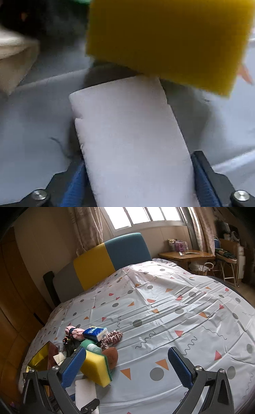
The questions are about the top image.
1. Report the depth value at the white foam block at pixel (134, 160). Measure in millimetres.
Estimated at 109 millimetres.
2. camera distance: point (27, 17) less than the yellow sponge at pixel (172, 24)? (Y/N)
N
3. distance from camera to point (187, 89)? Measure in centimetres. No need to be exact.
Somewhere near 15 centimetres.
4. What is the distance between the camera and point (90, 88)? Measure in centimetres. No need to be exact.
Looks like 13 centimetres.
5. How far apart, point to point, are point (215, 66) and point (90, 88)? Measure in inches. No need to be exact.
Best guess: 3 inches.
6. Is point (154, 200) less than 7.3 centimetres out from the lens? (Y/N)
N
